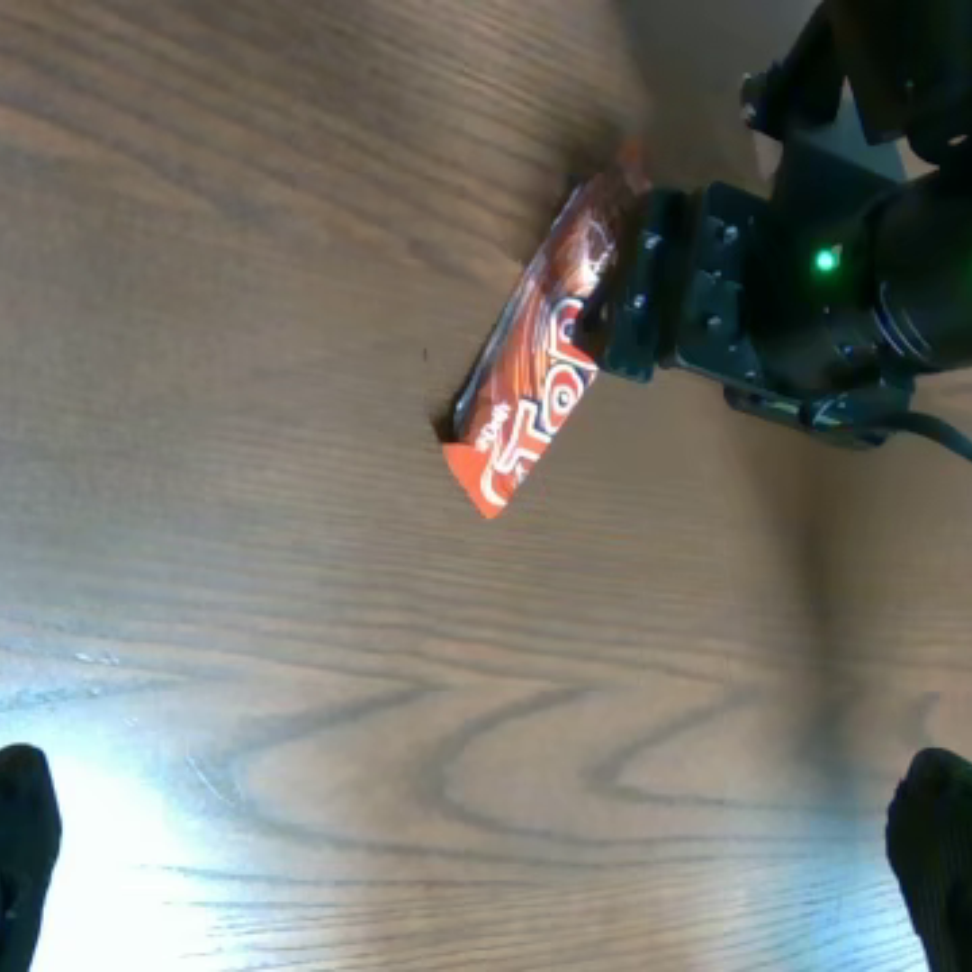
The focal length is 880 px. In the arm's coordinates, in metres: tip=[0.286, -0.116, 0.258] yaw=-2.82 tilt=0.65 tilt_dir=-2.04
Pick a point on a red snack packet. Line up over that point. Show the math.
Red snack packet: pixel (533, 373)
Where the gripper would land: (129, 563)
Gap right in the picture ≈ 0.167 m
Gap up in the picture ≈ 0.080 m
Picture right, in the arm's axes = (cos(yaw), sin(yaw)) = (cos(-2.82), sin(-2.82)) = (-0.949, -0.316)
Picture up, in the arm's axes = (-sin(yaw), cos(yaw)) = (0.316, -0.949)
Move = gap right · picture right + gap up · picture up = 0.167 · (-0.949, -0.316) + 0.080 · (0.316, -0.949) = (-0.133, -0.129) m
Goal = tip + move = (0.286, -0.116) + (-0.133, -0.129) = (0.153, -0.245) m
Distance to move = √((-0.133)² + (-0.129)²) = 0.185 m
Lined up already (within 0.02 m)? 0.185 ≥ 0.02, so no
